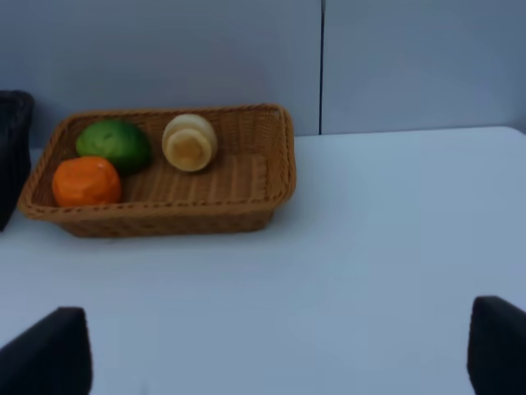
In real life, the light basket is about 30 cm long.
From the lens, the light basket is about 52 cm away.
